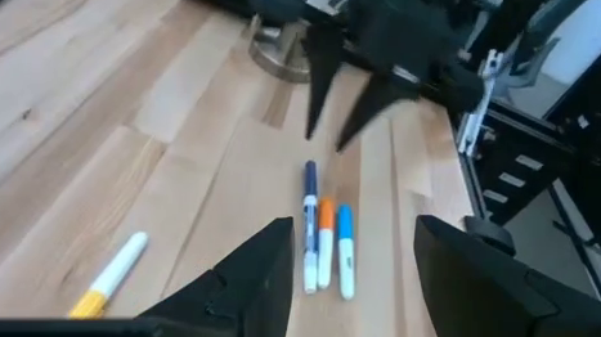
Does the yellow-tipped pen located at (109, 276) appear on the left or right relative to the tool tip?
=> Left.
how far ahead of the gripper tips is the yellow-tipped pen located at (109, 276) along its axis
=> Around 11.0 centimetres.
